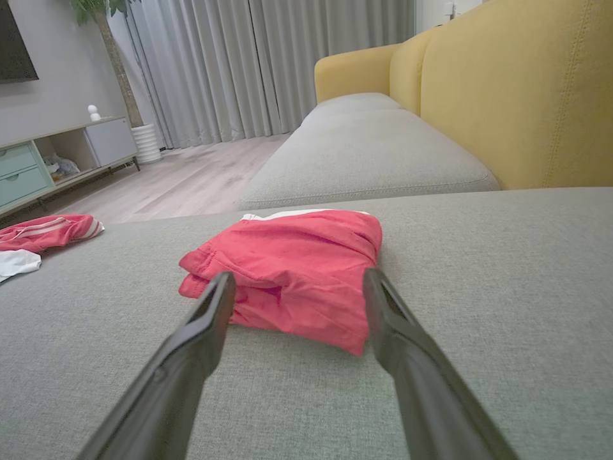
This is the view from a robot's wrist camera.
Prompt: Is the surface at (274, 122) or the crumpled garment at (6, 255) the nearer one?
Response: The crumpled garment at (6, 255)

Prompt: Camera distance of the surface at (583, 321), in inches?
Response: 8.3 inches

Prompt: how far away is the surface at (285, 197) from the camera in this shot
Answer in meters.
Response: 0.671 meters

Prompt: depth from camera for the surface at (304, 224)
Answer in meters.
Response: 0.263 meters

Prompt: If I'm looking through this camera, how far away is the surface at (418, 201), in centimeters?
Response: 43.9 centimeters

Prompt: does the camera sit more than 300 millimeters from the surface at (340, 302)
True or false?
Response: False

